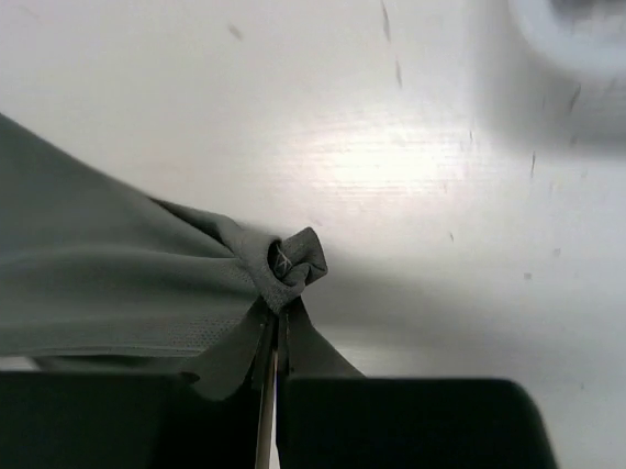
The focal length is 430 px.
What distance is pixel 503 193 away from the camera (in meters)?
0.272

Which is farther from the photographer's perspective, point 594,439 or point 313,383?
point 594,439

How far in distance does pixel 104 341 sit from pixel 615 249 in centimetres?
32.9

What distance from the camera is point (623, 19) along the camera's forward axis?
0.253m

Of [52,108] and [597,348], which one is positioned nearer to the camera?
[597,348]

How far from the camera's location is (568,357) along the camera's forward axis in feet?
0.865

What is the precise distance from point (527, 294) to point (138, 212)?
28.4 centimetres

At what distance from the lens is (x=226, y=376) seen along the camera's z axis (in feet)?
0.239

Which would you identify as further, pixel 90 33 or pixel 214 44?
pixel 90 33

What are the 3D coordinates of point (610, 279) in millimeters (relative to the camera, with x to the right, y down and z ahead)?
(176, 27, 257)

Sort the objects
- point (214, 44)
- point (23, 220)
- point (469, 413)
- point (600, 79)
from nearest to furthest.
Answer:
point (469, 413), point (600, 79), point (214, 44), point (23, 220)

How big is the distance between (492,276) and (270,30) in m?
0.229

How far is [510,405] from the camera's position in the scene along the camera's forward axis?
0.032 meters

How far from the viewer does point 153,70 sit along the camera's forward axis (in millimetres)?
340

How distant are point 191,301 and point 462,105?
22.2cm

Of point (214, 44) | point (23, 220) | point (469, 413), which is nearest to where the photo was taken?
point (469, 413)

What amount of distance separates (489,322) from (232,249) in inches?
7.03

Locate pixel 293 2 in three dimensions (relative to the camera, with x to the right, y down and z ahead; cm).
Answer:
(-1.4, -16.4, 30.8)

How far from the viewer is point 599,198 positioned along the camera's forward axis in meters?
0.258

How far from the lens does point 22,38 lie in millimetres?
377

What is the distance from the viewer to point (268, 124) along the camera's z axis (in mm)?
314

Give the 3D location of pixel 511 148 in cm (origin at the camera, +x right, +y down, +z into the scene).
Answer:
(12.2, -5.3, 27.0)
